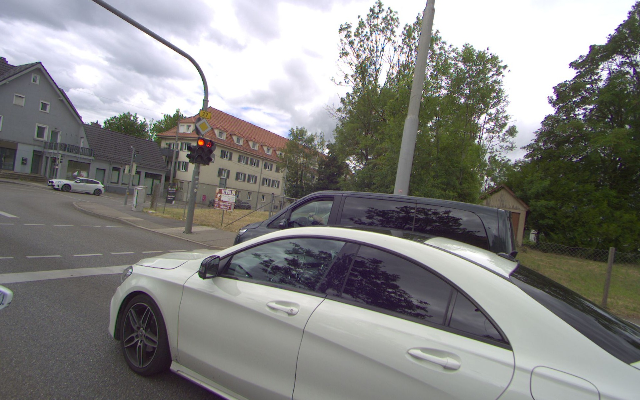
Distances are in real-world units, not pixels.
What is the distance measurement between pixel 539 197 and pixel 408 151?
51.5 ft

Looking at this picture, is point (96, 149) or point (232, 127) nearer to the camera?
point (96, 149)

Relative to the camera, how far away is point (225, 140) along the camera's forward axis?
53.0m

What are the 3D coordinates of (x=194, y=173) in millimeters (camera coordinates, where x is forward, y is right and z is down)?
(48642, -18836, -5001)

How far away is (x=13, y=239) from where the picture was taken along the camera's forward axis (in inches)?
278

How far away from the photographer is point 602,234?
18662 millimetres

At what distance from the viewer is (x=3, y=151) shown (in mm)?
33224

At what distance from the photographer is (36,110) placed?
115ft

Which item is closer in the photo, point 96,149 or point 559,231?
point 559,231

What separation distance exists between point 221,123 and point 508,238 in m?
55.6

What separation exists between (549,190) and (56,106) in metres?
47.5

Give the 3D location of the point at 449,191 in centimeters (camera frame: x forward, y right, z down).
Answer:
(1195, 466, -60)

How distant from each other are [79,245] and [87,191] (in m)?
29.0

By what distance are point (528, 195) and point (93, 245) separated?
22.8 metres

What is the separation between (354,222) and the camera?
236 cm

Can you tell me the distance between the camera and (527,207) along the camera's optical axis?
2086 centimetres

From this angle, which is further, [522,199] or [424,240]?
[522,199]

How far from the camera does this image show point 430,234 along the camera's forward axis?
250cm

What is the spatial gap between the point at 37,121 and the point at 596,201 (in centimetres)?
4992

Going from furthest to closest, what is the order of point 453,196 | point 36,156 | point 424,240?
point 36,156 > point 453,196 > point 424,240

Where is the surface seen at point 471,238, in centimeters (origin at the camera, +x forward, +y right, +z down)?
(405, 184, 35)

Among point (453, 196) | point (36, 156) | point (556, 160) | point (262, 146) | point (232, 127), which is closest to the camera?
point (453, 196)

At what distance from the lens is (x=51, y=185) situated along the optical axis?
34.1 meters
